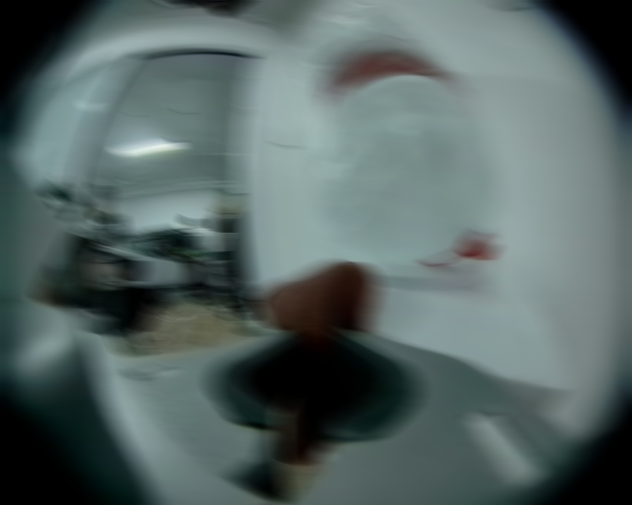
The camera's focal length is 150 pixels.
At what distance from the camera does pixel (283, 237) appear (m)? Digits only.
0.670
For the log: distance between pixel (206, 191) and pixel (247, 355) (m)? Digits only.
4.614
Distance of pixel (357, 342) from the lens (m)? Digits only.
0.079
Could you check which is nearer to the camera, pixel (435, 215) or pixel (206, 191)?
pixel (435, 215)
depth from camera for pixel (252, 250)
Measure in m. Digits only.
0.614
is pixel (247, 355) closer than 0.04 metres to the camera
no
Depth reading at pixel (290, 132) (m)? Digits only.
0.660
